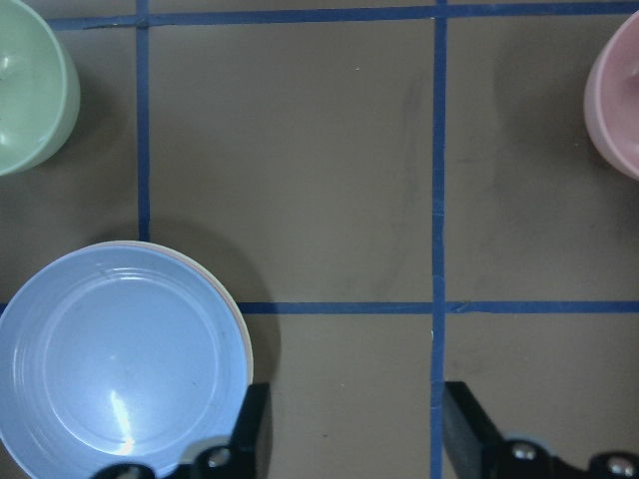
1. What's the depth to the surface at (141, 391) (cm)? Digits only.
38.9
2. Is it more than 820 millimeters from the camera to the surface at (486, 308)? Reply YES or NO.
NO.
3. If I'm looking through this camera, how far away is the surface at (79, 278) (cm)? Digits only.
37.5
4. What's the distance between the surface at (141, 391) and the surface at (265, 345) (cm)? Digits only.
11.2
